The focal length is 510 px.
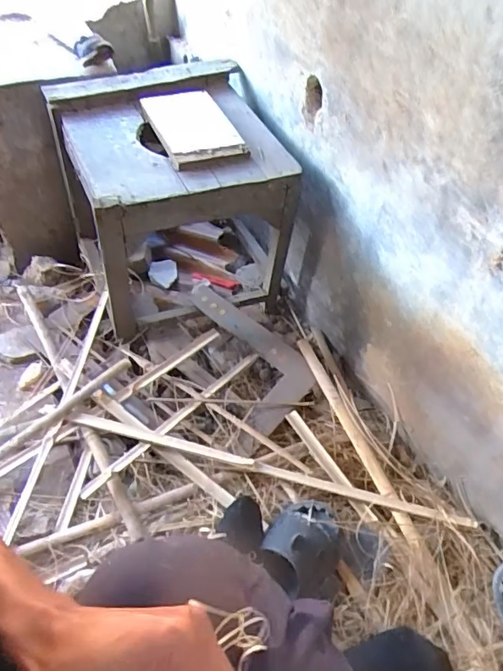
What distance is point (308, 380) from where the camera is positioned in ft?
3.80

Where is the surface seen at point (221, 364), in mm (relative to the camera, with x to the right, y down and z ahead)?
(-70, 68, 1189)

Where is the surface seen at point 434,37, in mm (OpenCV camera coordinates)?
(253, -411, 707)

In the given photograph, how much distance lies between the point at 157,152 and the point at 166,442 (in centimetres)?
57.6

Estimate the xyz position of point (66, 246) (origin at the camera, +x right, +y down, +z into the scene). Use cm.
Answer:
(-47.0, -22.7, 130.0)

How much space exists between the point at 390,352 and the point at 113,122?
29.56 inches

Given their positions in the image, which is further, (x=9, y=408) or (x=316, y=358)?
(x=316, y=358)

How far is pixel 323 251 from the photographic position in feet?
3.91

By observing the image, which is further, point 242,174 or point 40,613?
point 242,174

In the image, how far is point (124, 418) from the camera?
105.7 centimetres

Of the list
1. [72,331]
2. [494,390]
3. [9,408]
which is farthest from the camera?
[72,331]

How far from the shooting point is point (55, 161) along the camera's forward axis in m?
1.16

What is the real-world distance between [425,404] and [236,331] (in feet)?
1.55

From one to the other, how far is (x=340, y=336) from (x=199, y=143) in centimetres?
55.2

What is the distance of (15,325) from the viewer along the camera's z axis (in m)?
1.23

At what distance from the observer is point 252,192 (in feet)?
3.20

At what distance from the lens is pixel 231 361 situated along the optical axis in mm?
1199

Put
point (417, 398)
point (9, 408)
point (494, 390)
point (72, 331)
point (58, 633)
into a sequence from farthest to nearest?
point (72, 331)
point (9, 408)
point (417, 398)
point (494, 390)
point (58, 633)

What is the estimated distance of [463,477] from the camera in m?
0.95

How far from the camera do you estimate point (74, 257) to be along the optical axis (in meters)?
1.29

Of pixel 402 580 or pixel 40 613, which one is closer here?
pixel 40 613

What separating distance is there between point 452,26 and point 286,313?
0.79 meters

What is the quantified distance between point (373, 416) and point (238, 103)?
77.4cm
